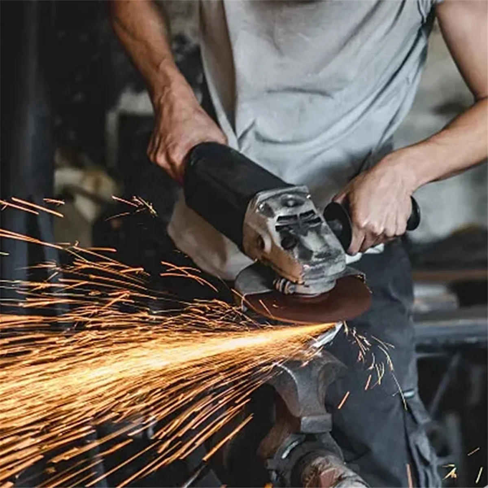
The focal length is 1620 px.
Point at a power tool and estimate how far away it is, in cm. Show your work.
Location: (279, 238)
Opposite edges: (191, 150), (359, 314)
Span in the image = sqrt((359 - 191)^2 + (314 - 150)^2) = 235 px
Actual span ≈ 30.3 cm
Depth = focal length * actual span / span in the image = 1620 * 30.3 / 235 = 208.9 cm
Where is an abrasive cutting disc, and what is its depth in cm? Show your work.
Location: (314, 306)
Opposite edges: (249, 307), (371, 298)
Span in the image = sqrt((371 - 249)^2 + (307 - 298)^2) = 122 px
Actual span ≈ 15.6 cm
Depth = focal length * actual span / span in the image = 1620 * 15.6 / 122 = 207.1 cm
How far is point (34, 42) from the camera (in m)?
2.80
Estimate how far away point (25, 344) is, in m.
2.44
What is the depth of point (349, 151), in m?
2.47
